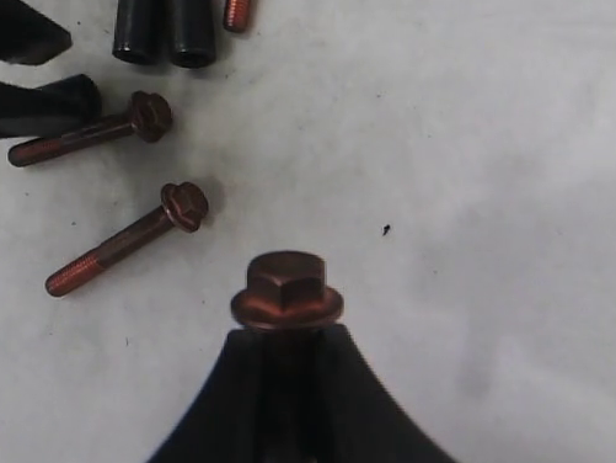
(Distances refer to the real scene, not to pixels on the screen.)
the point at <497, 298> → the point at <553, 217> length ... 3.2 cm
less depth (the point at <354, 373> vs the point at <497, 298>) ... The point at <354, 373>
the point at <89, 196> or the point at <588, 243> farther away ... The point at <89, 196>
the point at <553, 217> depth ... 20.2 cm
the point at <548, 65> distance to camera ... 20.3 cm
the point at <424, 67> camera distance ... 21.4 cm
estimated 3D distance, the point at <89, 196> to the point at <548, 65> ... 18.1 cm
